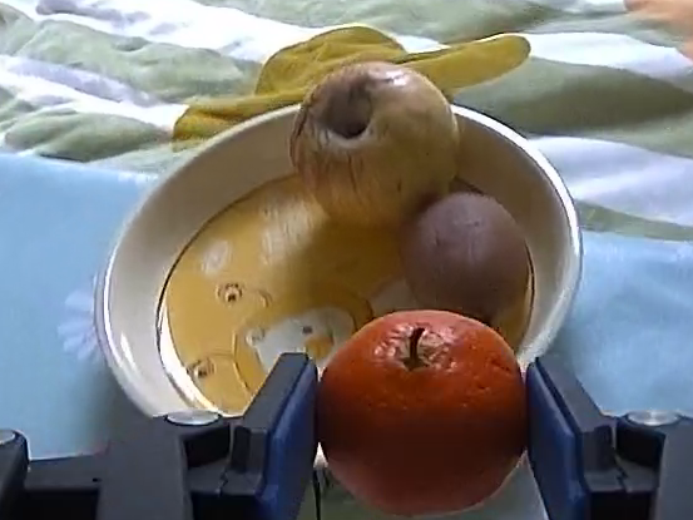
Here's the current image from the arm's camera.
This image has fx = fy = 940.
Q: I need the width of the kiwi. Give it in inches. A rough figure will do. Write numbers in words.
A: Two inches
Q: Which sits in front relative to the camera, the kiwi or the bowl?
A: The kiwi
